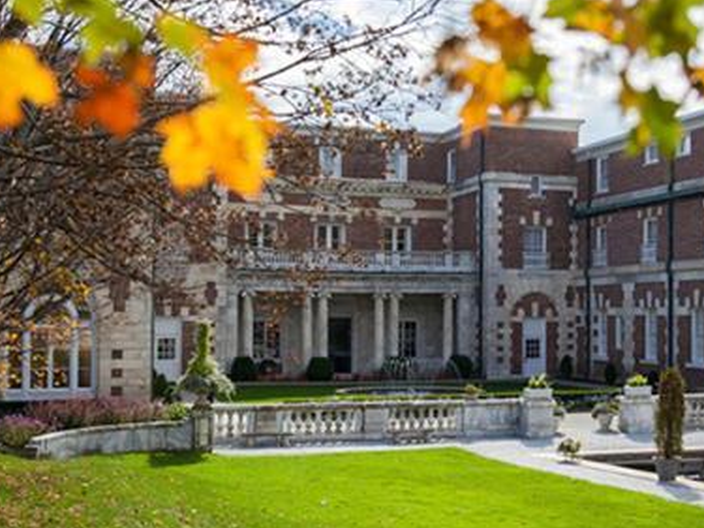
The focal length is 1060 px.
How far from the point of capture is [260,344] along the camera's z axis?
42.5 metres

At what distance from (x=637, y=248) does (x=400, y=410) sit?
17.8 m

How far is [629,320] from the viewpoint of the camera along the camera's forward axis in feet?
126

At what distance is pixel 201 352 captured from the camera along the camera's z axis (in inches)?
843

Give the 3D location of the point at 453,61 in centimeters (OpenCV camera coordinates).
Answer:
(26, -52, 271)

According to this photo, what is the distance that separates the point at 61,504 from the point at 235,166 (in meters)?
11.6

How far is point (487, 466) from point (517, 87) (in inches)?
656

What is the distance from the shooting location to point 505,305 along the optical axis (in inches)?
1647

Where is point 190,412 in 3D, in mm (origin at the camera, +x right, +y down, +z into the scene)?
(-3189, 2940, 21165)

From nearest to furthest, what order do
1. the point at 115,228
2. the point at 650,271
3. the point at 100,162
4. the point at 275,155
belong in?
the point at 100,162, the point at 275,155, the point at 115,228, the point at 650,271

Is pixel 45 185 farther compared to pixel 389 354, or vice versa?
pixel 389 354

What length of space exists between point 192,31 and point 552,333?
1609 inches

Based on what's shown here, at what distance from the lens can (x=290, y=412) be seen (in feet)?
74.0

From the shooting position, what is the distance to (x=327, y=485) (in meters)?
16.5

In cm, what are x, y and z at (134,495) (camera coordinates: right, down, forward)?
(-292, 310, 1438)

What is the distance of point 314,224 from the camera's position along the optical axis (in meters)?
43.1

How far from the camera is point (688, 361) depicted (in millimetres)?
34810

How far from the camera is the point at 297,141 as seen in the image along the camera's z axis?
9.29 m

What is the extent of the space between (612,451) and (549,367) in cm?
2169

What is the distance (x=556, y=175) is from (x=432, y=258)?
606cm

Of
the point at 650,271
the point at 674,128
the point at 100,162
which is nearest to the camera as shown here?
the point at 674,128

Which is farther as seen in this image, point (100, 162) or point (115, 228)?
point (115, 228)
